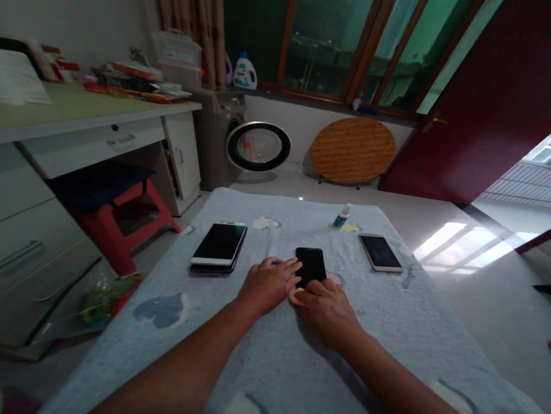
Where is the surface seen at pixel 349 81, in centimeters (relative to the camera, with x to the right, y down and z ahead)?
(62.9, -141.8, 160.0)

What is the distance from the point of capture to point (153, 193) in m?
0.970

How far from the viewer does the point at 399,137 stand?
173.0 centimetres

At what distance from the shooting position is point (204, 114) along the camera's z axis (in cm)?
121.7

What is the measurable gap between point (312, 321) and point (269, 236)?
0.269m

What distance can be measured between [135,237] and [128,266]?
0.546 ft

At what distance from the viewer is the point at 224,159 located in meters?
1.438

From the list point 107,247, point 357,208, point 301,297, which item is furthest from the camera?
point 107,247

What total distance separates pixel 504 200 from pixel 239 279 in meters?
4.863

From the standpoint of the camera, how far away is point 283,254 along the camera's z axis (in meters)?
0.473

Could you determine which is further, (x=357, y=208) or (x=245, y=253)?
(x=357, y=208)

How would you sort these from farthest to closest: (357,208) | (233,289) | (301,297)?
(357,208) → (233,289) → (301,297)

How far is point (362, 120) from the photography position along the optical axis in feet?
5.508

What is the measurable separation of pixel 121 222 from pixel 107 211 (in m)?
0.509

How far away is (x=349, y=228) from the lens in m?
0.592

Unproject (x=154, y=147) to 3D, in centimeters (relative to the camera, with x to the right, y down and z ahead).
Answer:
(-51.0, -34.2, 95.0)

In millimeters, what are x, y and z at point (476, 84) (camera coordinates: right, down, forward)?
(1414, -1154, 1195)

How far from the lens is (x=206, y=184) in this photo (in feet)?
5.030

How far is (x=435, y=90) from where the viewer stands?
145.9cm

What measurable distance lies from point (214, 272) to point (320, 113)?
1931 mm

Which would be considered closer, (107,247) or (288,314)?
(288,314)

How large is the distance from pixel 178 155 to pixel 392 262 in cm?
109.2
